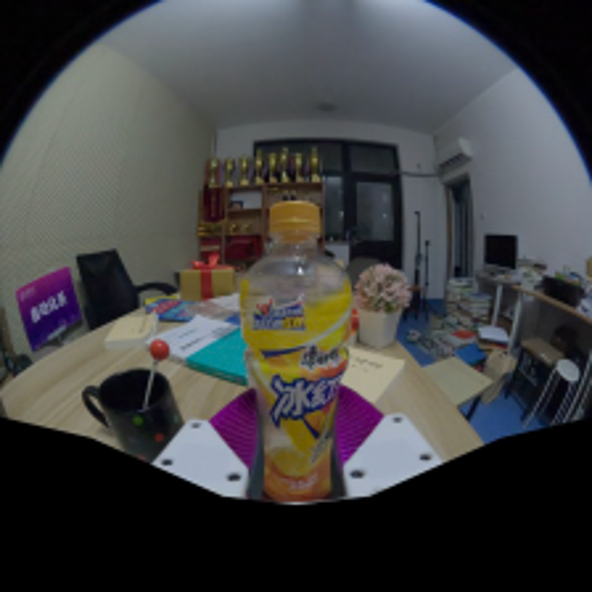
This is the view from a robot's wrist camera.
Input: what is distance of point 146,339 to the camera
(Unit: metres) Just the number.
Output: 0.43
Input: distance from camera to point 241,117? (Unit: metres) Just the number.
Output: 2.70
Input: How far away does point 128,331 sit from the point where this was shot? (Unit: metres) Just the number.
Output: 0.45
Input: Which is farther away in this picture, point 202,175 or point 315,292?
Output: point 202,175
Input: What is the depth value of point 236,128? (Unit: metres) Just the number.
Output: 2.99
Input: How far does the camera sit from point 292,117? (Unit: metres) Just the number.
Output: 2.80
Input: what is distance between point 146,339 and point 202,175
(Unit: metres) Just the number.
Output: 3.37
